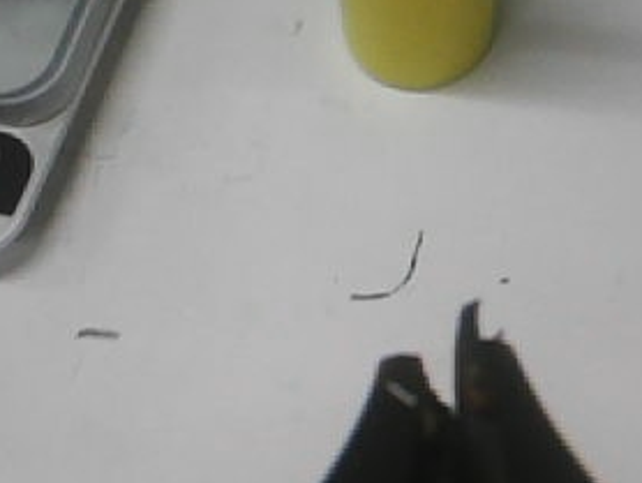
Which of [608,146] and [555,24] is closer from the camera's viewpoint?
[608,146]

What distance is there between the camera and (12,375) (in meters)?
0.414

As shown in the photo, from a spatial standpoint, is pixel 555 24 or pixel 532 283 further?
pixel 555 24

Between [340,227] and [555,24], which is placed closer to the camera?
[340,227]

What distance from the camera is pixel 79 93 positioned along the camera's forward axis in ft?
1.449

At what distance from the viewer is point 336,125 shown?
17.44 inches

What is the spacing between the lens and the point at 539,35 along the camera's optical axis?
45.0 cm

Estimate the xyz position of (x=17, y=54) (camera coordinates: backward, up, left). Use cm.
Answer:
(-43.3, 7.0, 11.2)

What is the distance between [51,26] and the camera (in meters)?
0.436

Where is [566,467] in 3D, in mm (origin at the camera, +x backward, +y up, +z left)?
(-89, -18, -19)

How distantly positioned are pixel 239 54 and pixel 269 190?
0.216 feet

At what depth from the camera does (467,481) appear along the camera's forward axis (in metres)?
0.096

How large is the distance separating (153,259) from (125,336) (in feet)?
0.098

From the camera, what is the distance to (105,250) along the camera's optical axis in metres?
0.431

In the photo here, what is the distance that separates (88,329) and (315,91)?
124mm

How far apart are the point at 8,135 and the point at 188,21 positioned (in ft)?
0.289

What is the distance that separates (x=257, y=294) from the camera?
415mm

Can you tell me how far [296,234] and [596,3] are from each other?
159 mm

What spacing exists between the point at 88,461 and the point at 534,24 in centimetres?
23.6

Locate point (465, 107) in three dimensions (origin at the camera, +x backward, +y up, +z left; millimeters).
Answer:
(-439, 52, -56)

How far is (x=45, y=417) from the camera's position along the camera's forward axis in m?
0.406
